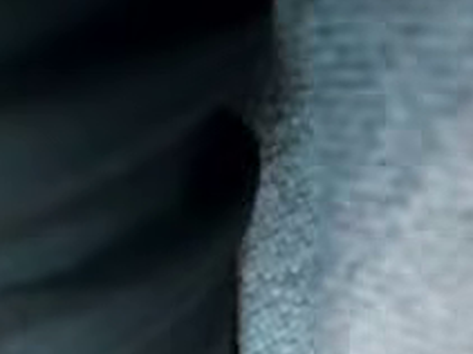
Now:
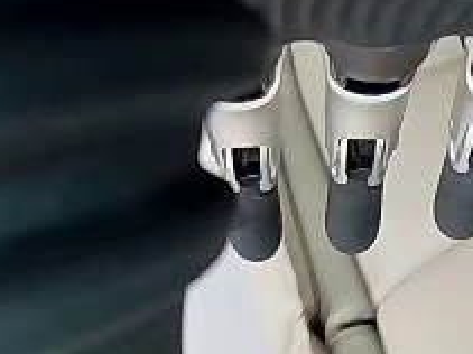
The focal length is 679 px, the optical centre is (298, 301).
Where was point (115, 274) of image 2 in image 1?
on the gripper
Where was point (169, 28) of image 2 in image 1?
on the gripper
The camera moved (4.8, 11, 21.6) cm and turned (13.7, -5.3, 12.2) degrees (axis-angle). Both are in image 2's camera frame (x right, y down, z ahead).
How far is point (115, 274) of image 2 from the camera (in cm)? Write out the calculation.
In image 1: it moves with the camera, so can't triangulate
Depth by eye ≈ 5.8 cm
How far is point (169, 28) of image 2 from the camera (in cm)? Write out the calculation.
In image 1: it moves with the camera, so can't triangulate
Depth by eye ≈ 5.2 cm
